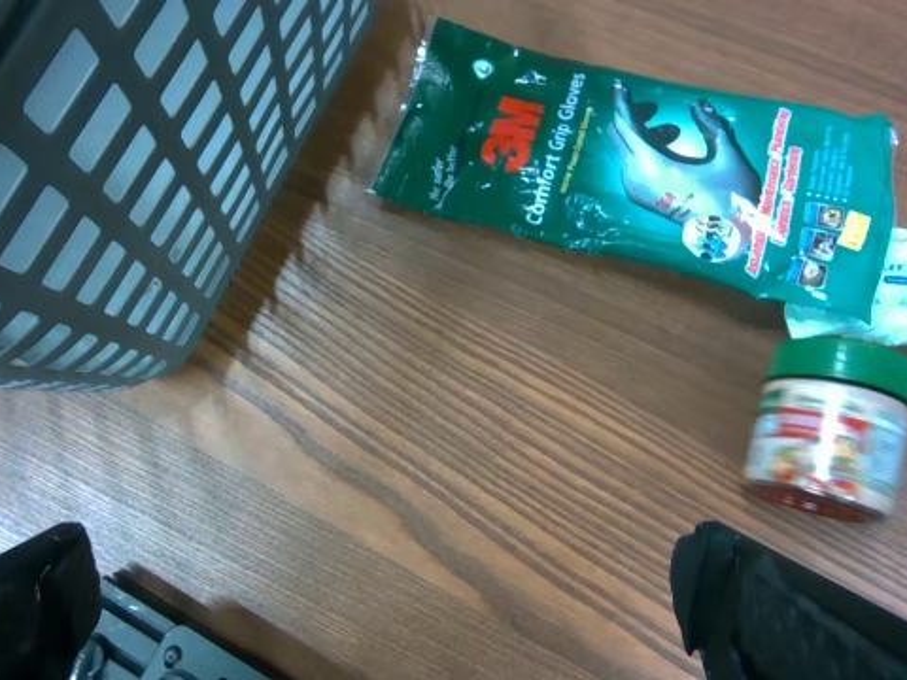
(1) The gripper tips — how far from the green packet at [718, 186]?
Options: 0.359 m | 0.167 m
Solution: 0.359 m
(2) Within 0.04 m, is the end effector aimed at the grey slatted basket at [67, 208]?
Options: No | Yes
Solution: No
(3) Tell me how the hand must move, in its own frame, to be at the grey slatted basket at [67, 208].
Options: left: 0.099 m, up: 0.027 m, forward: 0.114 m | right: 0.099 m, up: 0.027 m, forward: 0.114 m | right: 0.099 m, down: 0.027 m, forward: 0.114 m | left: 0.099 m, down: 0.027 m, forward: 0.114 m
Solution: left: 0.099 m, up: 0.027 m, forward: 0.114 m
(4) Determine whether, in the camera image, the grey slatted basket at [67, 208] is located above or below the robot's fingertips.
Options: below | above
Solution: above
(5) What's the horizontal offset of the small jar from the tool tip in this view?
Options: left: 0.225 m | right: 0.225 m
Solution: right: 0.225 m
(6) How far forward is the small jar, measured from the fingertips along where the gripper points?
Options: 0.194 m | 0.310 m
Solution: 0.194 m
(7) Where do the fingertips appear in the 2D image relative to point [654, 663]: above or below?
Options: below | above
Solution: above
